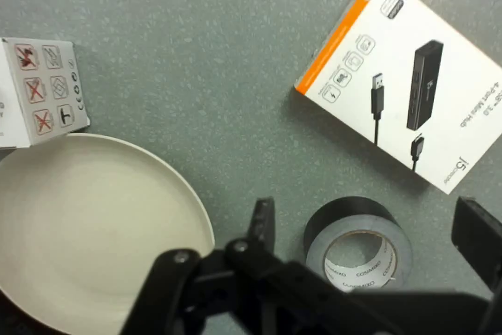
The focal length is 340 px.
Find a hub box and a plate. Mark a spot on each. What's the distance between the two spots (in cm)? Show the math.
Hub box: at (453, 83), depth ≈ 32.3 cm
Plate: at (100, 218), depth ≈ 39.4 cm
Offset in the image plane ≈ 40.0 cm
Depth offset = 39.4 − 32.3 = 7.1 cm
Total distance = √(offset in the image plane² + depth offset²) = √(40.0² + 7.1²) = 40.6 cm
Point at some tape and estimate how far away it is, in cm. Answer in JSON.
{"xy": [350, 209], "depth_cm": 36.7}
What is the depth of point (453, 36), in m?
0.312
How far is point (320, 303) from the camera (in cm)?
8.3
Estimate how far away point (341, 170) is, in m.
0.392
